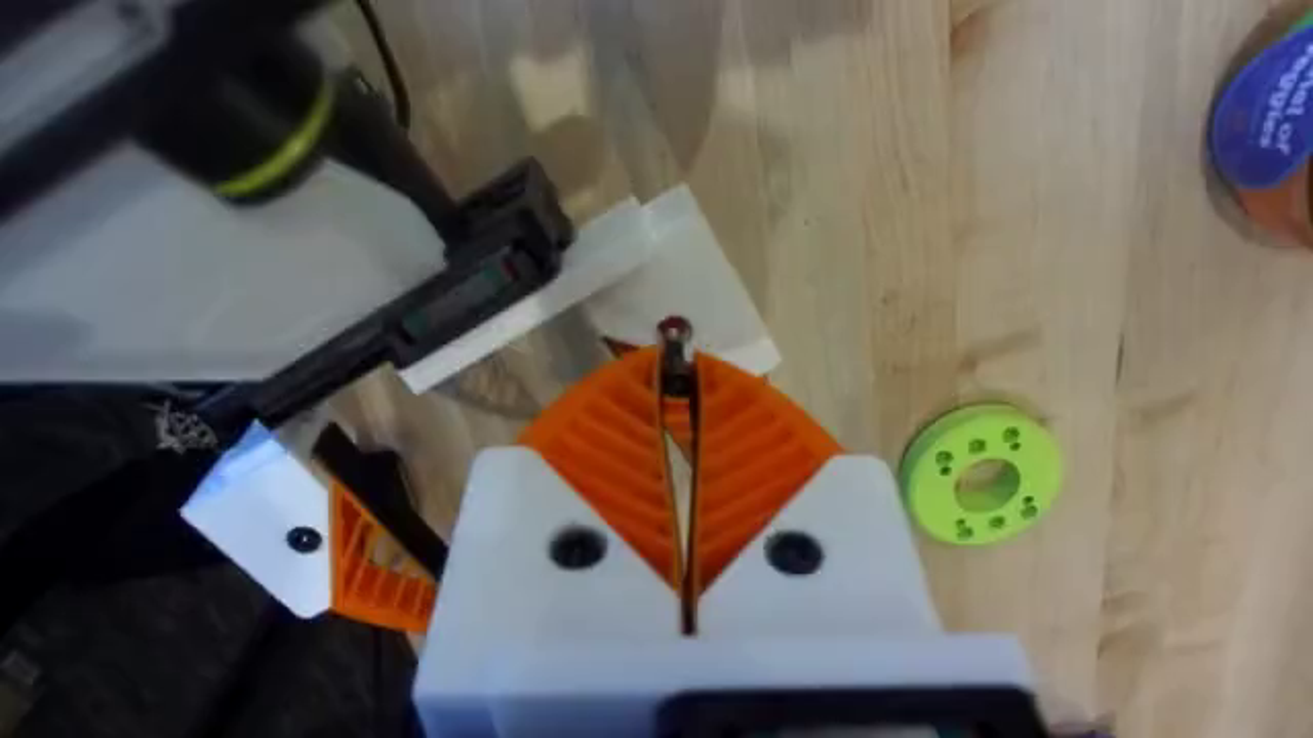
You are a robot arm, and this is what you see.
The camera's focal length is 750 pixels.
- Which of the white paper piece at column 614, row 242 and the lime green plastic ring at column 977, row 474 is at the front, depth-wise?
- The white paper piece
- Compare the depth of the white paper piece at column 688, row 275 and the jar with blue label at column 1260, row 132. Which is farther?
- The jar with blue label
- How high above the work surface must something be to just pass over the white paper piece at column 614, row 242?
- 19.1 cm
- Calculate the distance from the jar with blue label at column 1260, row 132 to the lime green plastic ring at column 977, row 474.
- 21.7 cm
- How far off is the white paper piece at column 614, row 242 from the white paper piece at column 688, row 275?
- 2.4 cm
